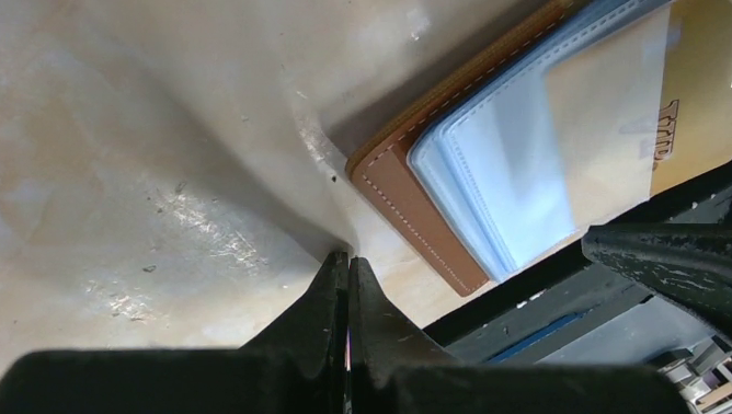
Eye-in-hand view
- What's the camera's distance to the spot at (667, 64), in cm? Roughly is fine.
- 12cm.
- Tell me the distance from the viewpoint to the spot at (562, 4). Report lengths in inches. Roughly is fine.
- 4in.
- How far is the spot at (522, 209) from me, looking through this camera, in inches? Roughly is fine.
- 6in.
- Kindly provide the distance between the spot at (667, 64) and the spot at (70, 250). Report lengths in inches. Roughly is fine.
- 6in.
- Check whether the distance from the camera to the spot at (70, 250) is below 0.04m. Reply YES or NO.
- NO.
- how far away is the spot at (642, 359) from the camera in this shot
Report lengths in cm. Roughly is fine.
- 55cm.
